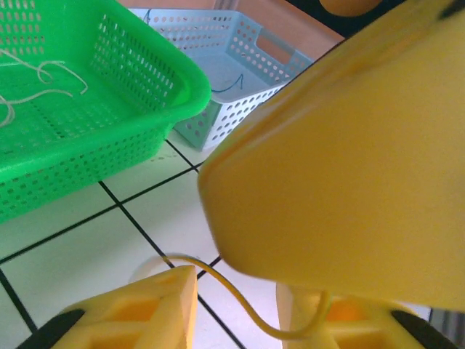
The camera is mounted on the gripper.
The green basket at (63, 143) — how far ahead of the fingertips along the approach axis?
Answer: It's 9 cm.
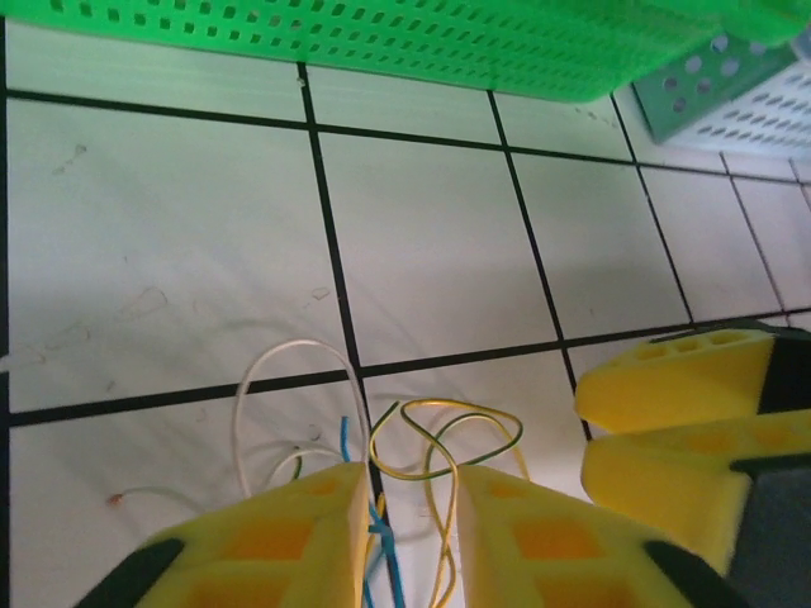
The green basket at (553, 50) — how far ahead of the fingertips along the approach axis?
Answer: It's 17 cm.
